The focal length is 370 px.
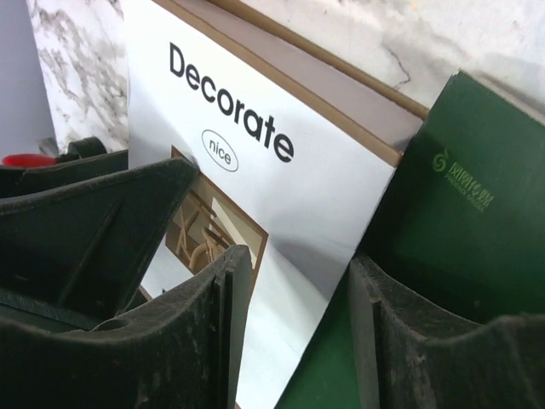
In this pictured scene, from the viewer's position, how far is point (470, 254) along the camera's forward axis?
0.10 m

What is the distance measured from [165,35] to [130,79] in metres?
0.05

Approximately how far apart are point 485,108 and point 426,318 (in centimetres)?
5.8

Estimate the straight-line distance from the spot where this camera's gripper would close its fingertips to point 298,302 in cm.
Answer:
2.4

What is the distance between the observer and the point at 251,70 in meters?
0.13

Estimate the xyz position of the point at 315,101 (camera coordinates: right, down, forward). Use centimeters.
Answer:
(1.3, -3.2, 11.4)

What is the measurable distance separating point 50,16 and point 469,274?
40.4 cm

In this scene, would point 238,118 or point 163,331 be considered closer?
point 163,331

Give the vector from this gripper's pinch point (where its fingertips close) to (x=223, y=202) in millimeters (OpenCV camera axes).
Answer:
(-33, -21, 28)

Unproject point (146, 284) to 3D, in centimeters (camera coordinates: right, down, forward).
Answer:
(-9.4, 6.0, 28.7)

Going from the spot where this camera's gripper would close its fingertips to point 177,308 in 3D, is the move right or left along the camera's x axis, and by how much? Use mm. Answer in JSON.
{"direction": "left", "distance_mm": 31}

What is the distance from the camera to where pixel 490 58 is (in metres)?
0.11

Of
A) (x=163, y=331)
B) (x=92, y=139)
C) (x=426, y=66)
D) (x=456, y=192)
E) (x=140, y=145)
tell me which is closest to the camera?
(x=163, y=331)

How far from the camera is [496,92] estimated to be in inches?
3.57

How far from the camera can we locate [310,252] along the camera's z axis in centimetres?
14.2

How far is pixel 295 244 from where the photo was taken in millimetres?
147

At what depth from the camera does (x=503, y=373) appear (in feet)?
0.11

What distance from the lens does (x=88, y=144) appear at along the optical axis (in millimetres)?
364

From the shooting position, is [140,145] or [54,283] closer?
[54,283]

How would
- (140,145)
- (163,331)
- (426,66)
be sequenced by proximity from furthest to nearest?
(140,145) → (426,66) → (163,331)

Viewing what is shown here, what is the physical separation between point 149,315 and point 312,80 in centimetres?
8.9

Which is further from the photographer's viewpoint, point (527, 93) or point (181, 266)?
point (181, 266)

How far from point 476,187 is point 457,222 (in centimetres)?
1.1

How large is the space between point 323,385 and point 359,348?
0.07m

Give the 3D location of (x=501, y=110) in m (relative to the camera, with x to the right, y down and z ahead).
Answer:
(0.059, -0.024, 0.089)

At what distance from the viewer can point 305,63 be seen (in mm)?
139

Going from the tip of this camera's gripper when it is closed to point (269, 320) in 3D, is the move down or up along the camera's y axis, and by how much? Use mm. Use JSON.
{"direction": "down", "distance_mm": 37}
